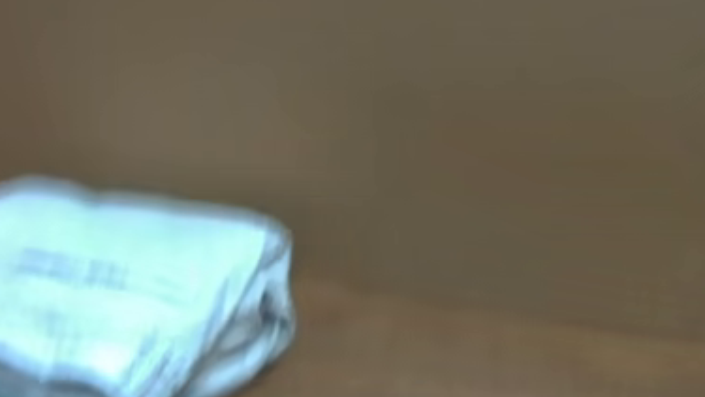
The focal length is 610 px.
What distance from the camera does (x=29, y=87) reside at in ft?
2.065

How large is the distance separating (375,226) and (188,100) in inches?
8.61

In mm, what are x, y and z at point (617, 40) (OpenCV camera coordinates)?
(236, -141, 527)

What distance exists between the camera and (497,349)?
0.602 m

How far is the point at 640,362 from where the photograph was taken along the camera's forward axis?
0.605 metres

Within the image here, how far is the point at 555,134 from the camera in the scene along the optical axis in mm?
575

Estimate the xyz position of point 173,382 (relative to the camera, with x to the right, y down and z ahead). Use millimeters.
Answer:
(-115, 121, 410)

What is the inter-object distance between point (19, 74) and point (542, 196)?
20.29 inches

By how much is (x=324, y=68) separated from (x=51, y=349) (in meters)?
0.323

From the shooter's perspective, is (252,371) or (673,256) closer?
(252,371)

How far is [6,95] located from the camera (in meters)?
0.637

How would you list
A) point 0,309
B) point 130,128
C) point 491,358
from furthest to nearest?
point 130,128 > point 491,358 > point 0,309

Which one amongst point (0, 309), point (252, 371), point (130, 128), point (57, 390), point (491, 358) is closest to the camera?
point (57, 390)

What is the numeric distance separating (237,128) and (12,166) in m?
0.244

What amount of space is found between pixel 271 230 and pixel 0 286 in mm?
218

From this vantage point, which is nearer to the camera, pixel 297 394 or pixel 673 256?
pixel 297 394

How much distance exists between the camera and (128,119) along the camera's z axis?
0.630 metres

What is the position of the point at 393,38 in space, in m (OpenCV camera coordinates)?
(0.039, -0.142, 0.556)

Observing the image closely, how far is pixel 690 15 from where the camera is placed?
50.8 centimetres

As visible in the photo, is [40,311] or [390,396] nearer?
[40,311]

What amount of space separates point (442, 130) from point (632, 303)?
0.298 m

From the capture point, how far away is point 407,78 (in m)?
0.571

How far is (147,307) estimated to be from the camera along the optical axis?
0.432 metres
